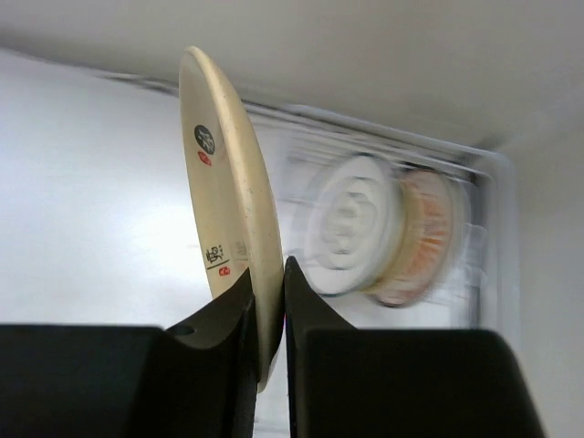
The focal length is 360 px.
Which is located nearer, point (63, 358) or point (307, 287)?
point (63, 358)

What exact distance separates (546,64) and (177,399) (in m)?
0.510

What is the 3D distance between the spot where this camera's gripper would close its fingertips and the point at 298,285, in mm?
43

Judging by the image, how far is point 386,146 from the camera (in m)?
0.583

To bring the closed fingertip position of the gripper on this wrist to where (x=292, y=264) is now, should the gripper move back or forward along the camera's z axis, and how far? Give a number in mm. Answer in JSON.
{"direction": "back", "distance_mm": 18}

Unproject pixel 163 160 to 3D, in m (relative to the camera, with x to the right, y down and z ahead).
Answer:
(-0.184, -0.092, 0.511)

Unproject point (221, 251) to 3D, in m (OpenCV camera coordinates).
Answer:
(-0.044, 0.017, 0.221)

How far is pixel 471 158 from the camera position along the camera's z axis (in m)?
0.597

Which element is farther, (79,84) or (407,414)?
(79,84)

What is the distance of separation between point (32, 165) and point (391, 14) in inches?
19.18

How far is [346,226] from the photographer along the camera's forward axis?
0.441m

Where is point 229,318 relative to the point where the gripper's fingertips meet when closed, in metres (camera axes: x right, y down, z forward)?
(-0.008, 0.005, -0.067)

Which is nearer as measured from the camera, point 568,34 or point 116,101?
point 568,34

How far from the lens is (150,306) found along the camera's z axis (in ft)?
1.500

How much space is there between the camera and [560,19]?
1.143ft

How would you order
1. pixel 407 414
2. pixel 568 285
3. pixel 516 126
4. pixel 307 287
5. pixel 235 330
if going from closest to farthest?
pixel 407 414 < pixel 235 330 < pixel 307 287 < pixel 568 285 < pixel 516 126

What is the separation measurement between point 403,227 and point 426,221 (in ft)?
0.122

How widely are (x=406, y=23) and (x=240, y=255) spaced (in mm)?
335

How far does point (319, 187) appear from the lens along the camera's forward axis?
20.57 inches

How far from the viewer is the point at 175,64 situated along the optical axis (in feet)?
1.668

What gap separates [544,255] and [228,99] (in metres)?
0.499

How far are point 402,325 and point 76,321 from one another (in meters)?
0.432

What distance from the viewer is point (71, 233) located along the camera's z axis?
0.461 m

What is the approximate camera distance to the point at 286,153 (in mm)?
548

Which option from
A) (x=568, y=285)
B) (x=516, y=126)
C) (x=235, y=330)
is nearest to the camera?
(x=235, y=330)

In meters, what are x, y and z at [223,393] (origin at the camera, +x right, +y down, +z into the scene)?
(-0.011, 0.027, 0.057)

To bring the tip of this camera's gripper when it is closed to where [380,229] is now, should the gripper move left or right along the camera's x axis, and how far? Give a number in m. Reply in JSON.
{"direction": "right", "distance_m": 0.103}
